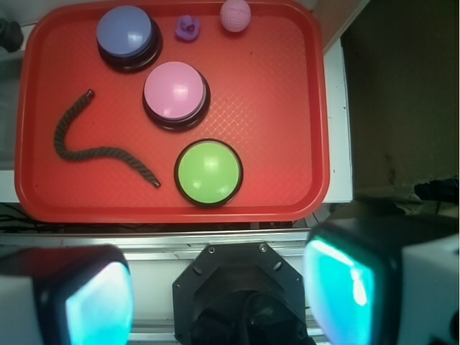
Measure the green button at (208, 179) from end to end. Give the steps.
Physical size ~ 7.8 cm
Edges: (208, 139), (208, 205)
Apparent size = 205 - 139 = 66 px
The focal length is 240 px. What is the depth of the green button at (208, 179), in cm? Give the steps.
Depth = focal length * physical size / apparent size = 240 * 7.8 / 66 = 28.4 cm
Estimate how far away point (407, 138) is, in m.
0.278
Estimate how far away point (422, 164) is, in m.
0.262
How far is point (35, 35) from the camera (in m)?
0.305
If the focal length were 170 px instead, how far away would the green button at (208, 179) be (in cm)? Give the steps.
Depth = focal length * physical size / apparent size = 170 * 7.8 / 66 = 20.1 cm
